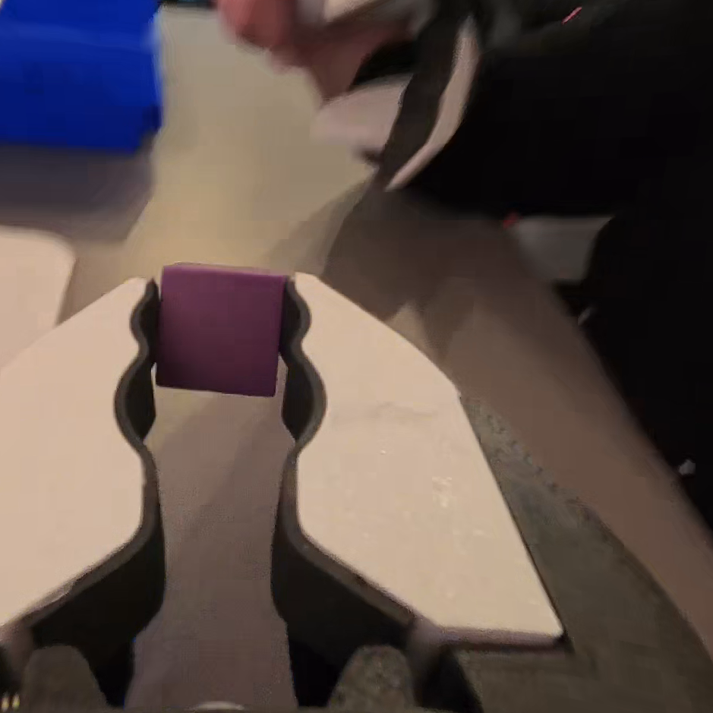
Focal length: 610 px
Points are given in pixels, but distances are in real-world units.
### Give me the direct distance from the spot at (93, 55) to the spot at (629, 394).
46.4 cm

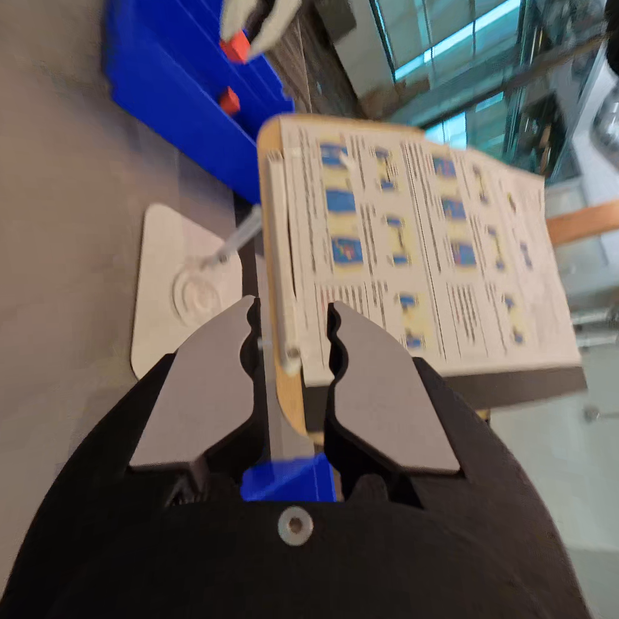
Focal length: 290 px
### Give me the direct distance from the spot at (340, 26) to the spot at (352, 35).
44.3 cm

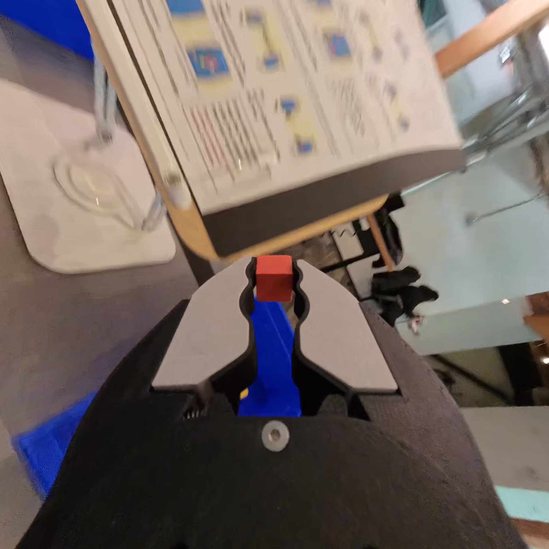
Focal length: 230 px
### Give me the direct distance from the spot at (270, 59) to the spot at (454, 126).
31.3 cm

